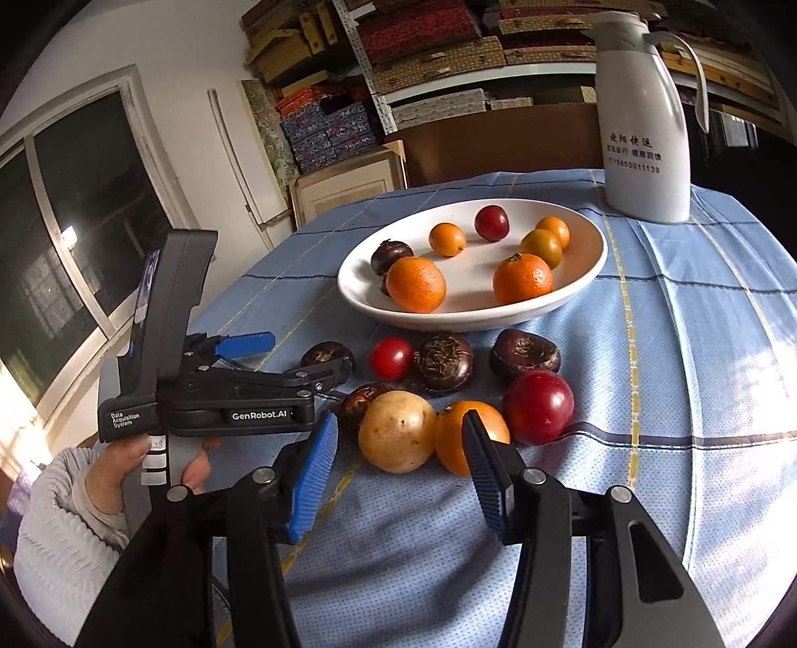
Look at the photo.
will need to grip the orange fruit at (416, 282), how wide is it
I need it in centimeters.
4.7
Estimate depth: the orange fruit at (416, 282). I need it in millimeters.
219
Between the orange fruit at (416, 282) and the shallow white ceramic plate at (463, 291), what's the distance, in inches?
2.4
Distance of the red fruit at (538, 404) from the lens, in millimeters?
133
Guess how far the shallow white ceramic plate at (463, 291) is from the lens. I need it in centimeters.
26.2
